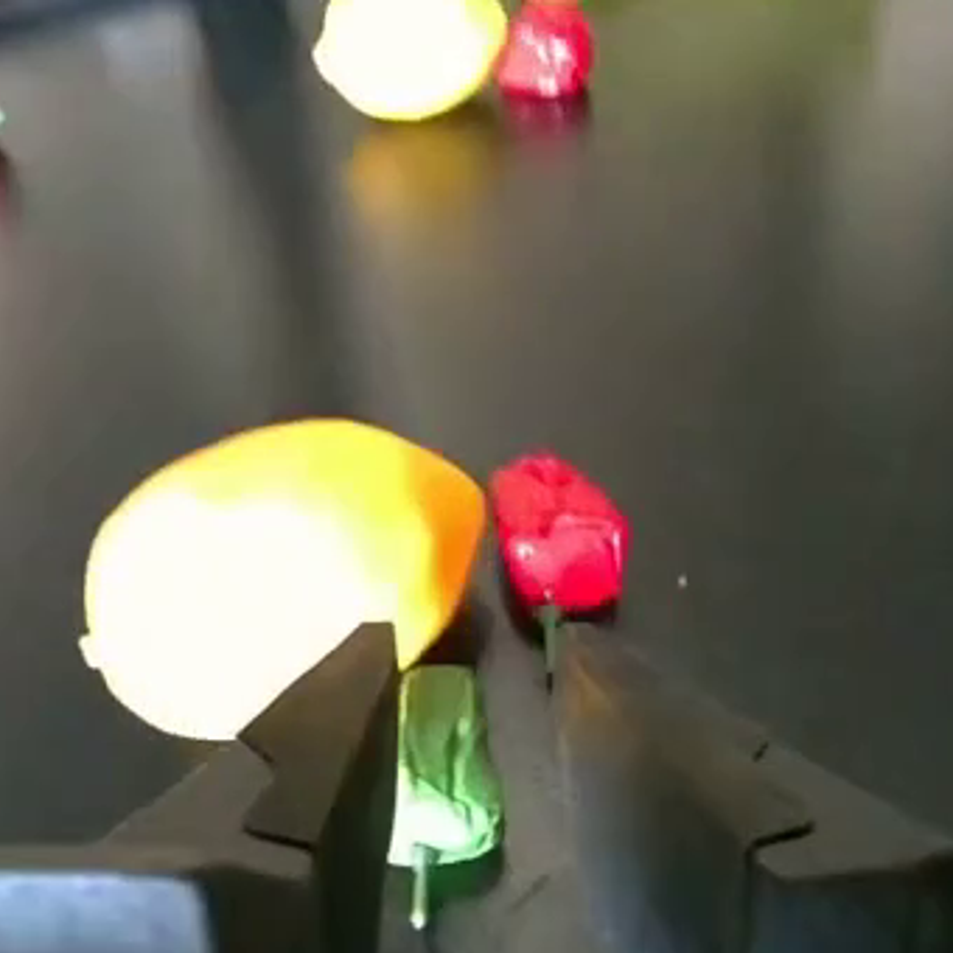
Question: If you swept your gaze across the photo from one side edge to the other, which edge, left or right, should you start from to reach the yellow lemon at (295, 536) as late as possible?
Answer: Right

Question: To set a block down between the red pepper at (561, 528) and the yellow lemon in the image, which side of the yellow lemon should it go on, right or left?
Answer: Right

